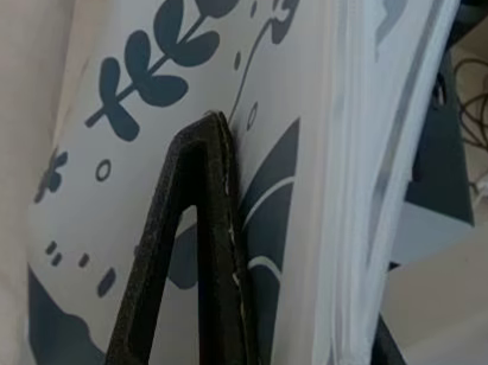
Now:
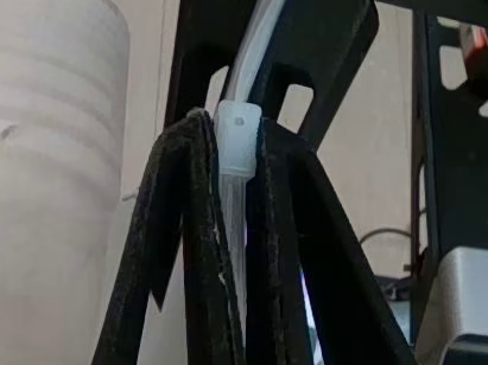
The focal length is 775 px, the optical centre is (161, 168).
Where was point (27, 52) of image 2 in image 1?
out of view
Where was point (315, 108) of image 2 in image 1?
moved
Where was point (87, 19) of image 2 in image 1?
out of view
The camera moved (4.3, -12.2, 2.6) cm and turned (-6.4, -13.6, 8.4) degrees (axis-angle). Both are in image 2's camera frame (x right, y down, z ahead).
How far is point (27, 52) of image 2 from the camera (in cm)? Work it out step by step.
Same point in image 1: out of view, so can't triangulate
Estimated depth ≈ 27.2 cm
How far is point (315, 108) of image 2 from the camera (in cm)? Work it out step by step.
Same point in image 1: it moved, so can't triangulate
Estimated depth ≈ 14.5 cm
